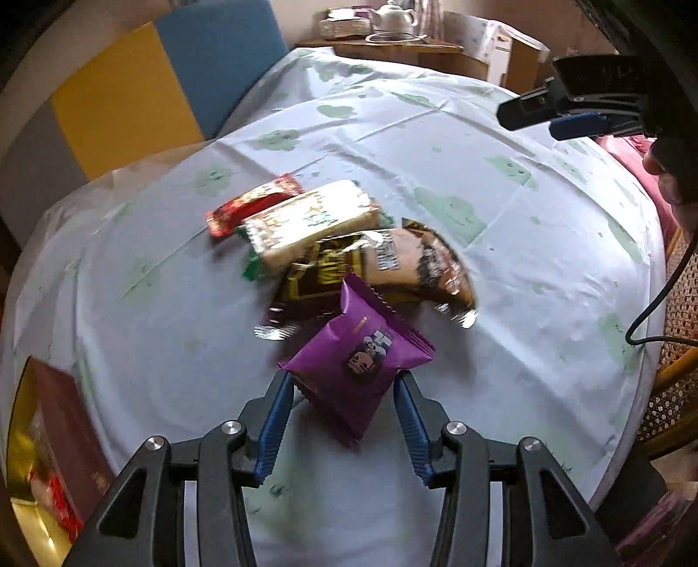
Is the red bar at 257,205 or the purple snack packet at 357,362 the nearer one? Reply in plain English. The purple snack packet.
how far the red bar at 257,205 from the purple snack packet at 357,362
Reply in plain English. Just about 153 millimeters.
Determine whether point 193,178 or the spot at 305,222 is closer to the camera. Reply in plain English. The spot at 305,222, I think.
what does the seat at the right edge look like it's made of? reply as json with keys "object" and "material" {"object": "seat", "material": "woven cane or wicker"}
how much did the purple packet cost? can't tell from the photo
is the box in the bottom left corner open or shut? it's open, and you can see its shiny gold inside.
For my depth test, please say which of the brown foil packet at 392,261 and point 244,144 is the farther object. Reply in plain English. I'd go with point 244,144.
